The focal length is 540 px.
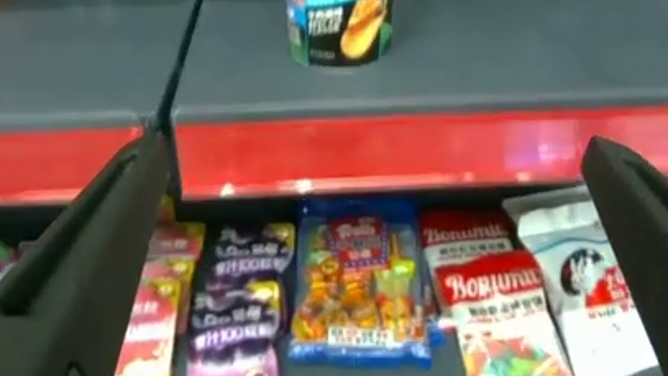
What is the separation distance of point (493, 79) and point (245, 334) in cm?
45.4

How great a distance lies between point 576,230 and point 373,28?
1.653 feet

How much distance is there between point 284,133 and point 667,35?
0.261 metres

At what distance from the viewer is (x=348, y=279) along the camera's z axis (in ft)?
2.191

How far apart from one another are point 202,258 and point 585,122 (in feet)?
1.833

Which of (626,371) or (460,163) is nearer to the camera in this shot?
(460,163)

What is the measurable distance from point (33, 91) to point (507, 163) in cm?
28.3

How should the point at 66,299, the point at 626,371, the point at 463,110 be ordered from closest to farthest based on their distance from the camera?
the point at 66,299, the point at 463,110, the point at 626,371

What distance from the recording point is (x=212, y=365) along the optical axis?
0.618m

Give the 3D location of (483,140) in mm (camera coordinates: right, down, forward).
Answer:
(82, -26, 293)

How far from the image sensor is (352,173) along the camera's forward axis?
0.981ft

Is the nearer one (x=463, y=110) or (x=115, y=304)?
(x=115, y=304)

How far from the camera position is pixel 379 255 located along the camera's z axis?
691 mm

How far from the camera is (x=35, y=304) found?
82 mm

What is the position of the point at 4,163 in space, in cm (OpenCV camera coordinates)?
(-18.9, -1.4, 30.6)

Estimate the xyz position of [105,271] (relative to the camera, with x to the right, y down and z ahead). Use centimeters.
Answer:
(-3.9, 1.4, 9.3)

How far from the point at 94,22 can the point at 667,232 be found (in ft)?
1.278

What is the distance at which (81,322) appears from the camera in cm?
8.3

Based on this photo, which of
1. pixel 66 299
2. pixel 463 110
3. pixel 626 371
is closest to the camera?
pixel 66 299

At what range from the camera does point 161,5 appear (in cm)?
39.5

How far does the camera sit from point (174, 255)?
71.5 centimetres

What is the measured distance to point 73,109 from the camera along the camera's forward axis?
30.5 cm
